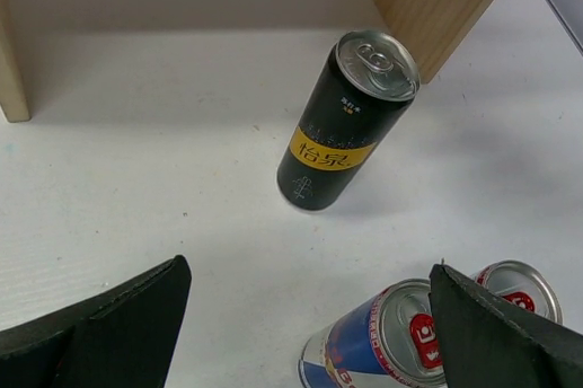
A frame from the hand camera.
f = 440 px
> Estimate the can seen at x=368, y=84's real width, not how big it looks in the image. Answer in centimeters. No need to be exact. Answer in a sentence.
The can seen at x=368, y=84 is roughly 5 cm across.
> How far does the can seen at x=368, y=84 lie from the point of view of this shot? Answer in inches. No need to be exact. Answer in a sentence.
The can seen at x=368, y=84 appears at a camera distance of 10 in.
